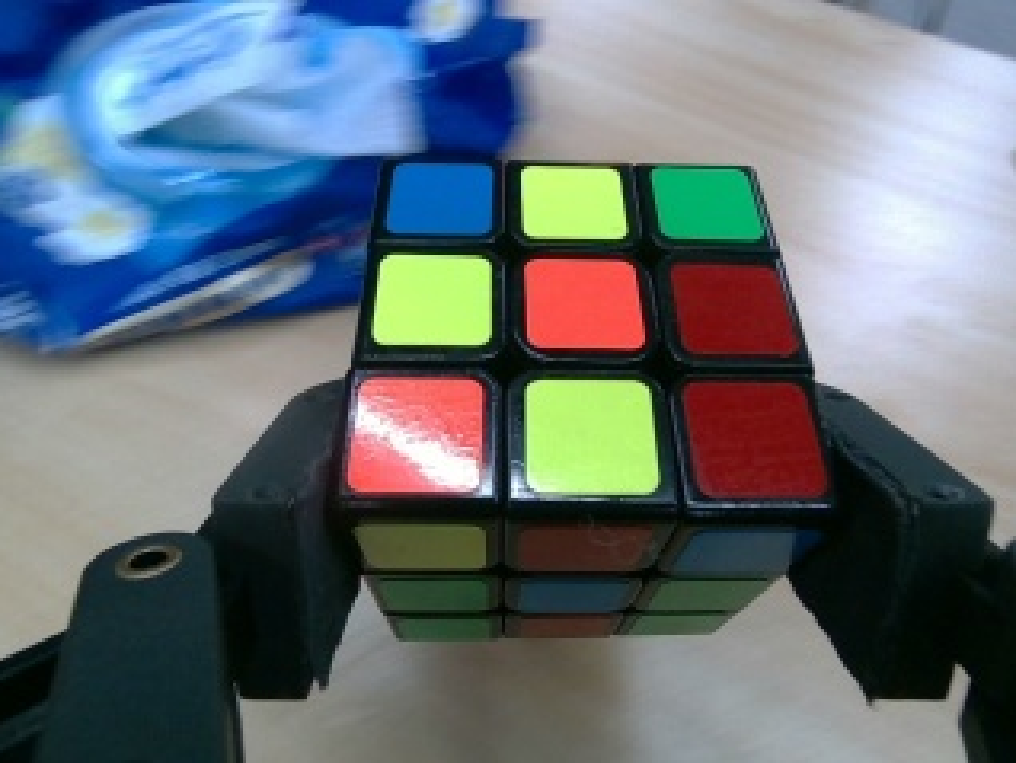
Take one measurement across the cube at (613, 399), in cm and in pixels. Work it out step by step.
Physical size ≈ 5.2 cm
Edge pixels: (349, 399), (809, 399)
Size in the image = 809 − 349 = 460 px
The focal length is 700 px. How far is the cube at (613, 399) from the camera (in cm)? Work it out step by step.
Distance = focal length × physical size / size in the image = 700 × 5.2 / 460 = 7.9 cm
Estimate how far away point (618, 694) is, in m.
0.148
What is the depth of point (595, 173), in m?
0.098
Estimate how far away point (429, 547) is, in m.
0.077
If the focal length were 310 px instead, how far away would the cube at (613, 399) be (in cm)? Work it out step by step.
Distance = focal length × physical size / size in the image = 310 × 5.2 / 460 = 3.5 cm
